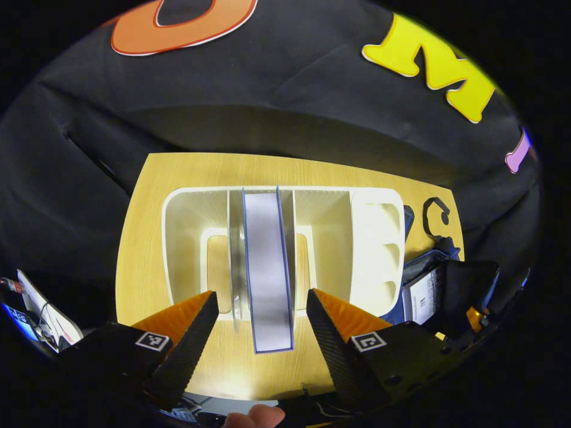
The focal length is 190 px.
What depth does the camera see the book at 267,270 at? That's 138 millimeters.
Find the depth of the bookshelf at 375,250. Maybe 241 millimeters.
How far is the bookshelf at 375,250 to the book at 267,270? They're about 176 millimeters apart.
